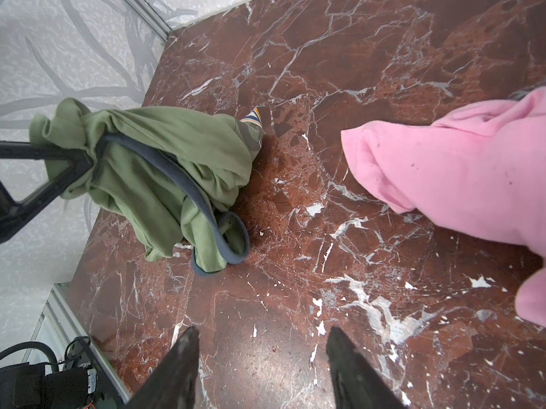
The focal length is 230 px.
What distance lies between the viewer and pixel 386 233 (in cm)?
24.2

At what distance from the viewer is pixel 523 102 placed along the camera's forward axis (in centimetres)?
19.2

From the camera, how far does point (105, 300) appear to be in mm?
446

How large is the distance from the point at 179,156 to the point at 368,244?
208 mm

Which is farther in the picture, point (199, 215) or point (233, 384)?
point (233, 384)

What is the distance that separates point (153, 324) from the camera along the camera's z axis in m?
0.364

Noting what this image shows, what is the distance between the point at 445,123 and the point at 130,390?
53.1 centimetres

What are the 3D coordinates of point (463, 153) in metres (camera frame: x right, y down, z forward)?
(0.160, -0.040, 0.204)

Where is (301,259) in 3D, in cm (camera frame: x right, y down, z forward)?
(3.3, 6.1, 27.6)

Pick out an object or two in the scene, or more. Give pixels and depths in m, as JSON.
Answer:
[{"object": "cloth", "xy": [160, 169], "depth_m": 0.220}]

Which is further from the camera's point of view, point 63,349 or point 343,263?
point 63,349

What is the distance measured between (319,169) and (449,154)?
0.128 meters

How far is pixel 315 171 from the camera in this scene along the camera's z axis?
11.75 inches

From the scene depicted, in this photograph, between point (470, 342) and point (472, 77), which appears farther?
point (472, 77)

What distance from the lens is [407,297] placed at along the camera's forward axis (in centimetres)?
21.9

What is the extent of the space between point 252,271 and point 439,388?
0.672 feet

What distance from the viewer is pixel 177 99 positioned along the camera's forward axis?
1.683 ft

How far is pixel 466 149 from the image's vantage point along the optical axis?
8.06 inches
